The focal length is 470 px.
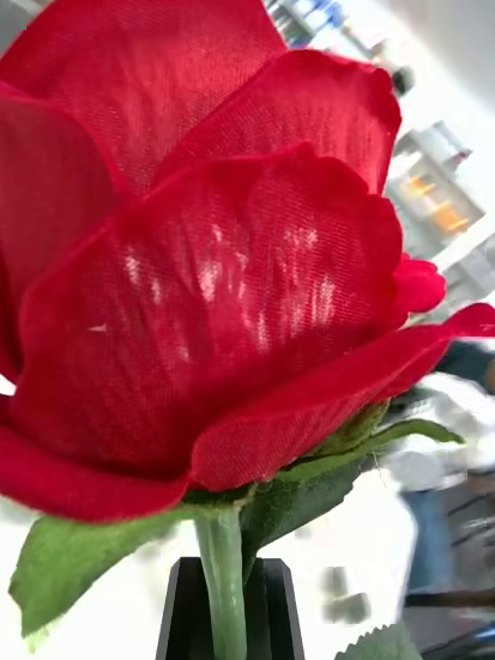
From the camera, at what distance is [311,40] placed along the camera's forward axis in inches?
230.13

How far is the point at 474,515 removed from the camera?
151.60 inches

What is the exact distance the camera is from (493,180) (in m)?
5.26

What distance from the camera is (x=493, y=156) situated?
526.5 centimetres

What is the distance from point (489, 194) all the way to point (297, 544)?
5.55m

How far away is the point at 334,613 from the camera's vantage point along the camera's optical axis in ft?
2.25

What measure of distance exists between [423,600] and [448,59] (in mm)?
5582

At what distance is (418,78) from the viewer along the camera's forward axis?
552.9 cm

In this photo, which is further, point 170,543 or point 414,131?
point 414,131

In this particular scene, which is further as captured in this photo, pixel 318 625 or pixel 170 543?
pixel 318 625

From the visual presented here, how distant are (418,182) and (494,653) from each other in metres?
5.34

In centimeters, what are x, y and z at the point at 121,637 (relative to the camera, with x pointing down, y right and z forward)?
(29.3, -11.9, 43.4)

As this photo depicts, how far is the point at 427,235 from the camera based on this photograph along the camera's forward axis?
5560 millimetres

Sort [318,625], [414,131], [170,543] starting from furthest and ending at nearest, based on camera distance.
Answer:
[414,131] → [318,625] → [170,543]

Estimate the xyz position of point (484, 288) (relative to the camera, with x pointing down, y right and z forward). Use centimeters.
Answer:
(-46.8, 264.8, 530.4)

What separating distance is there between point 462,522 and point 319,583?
3563 mm

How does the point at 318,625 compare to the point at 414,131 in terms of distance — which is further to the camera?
the point at 414,131

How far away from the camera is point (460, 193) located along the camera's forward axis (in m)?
5.39

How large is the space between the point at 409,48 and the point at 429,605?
5.97 m

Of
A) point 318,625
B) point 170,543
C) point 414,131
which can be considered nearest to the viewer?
point 170,543

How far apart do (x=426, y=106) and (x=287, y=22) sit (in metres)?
2.07

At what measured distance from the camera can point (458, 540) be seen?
3.49 metres

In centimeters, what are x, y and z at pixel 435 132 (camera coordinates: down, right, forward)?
(-229.1, 217.5, 549.4)
